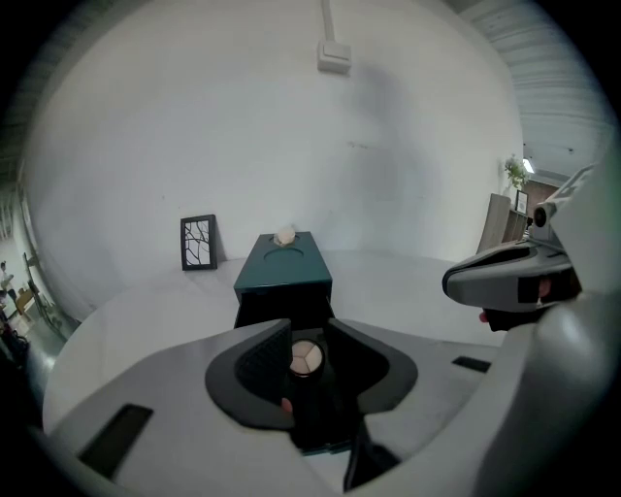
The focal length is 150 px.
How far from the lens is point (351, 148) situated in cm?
34.7

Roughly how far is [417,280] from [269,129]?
527mm

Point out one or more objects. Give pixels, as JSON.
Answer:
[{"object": "small round pot", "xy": [303, 358]}, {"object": "small fitting", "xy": [335, 57]}]

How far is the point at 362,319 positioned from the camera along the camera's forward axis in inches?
8.91

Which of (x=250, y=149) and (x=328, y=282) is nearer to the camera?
(x=328, y=282)

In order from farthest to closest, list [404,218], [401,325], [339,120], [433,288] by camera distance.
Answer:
[404,218] > [339,120] > [433,288] > [401,325]

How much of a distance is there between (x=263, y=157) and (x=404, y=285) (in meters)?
0.461

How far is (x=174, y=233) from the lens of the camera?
356 mm

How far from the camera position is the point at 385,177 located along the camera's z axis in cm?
39.0

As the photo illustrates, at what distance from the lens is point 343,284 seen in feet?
1.008

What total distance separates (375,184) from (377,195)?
1.35 inches

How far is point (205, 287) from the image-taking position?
0.300 metres

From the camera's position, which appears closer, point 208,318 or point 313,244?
point 208,318

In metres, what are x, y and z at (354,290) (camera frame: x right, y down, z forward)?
(0.097, 0.088, 0.292)

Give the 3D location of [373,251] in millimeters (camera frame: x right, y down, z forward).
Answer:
(214, 11, 461)

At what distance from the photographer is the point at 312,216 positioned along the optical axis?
0.411 m

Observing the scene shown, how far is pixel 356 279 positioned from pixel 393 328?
0.458ft

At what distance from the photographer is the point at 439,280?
0.300m
